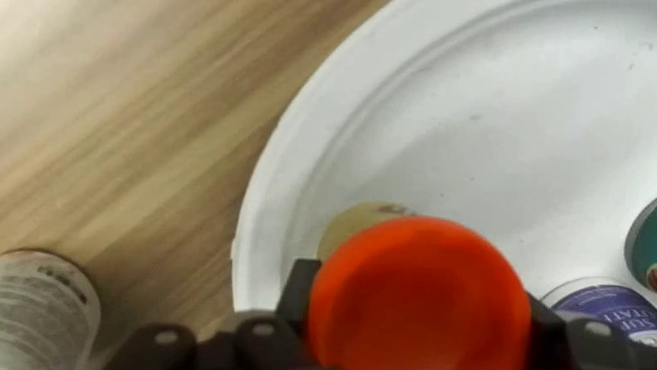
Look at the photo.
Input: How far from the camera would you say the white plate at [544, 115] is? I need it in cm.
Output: 21 centimetres
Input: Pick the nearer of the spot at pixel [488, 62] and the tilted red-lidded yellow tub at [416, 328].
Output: the tilted red-lidded yellow tub at [416, 328]
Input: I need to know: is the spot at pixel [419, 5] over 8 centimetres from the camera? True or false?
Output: true
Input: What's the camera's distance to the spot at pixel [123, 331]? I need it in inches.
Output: 9 inches
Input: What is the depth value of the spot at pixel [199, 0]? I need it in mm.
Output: 181 millimetres
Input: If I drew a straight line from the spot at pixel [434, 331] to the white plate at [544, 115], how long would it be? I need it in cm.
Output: 10 centimetres
